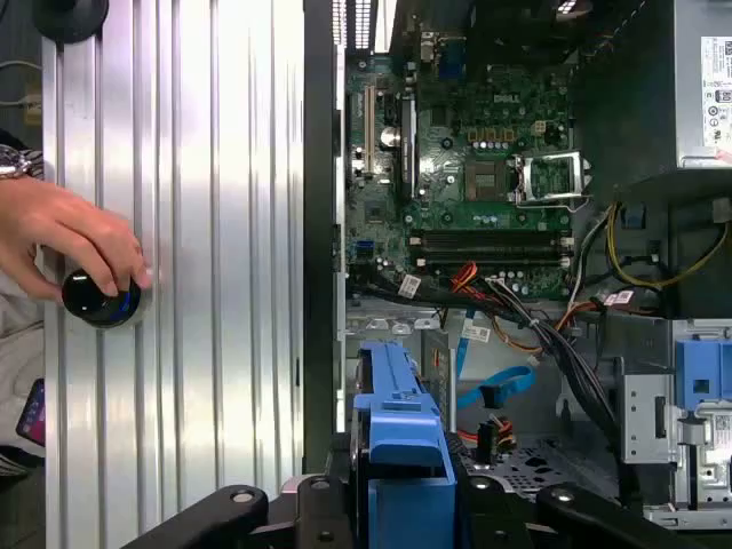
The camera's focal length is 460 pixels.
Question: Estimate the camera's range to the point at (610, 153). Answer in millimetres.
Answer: around 394 millimetres

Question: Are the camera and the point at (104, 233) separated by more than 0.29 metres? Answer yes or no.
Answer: yes

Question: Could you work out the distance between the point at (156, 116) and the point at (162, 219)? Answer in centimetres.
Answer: around 10.7 centimetres

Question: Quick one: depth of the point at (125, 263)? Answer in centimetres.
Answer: around 41.8 centimetres

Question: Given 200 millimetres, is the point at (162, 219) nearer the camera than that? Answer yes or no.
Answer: no

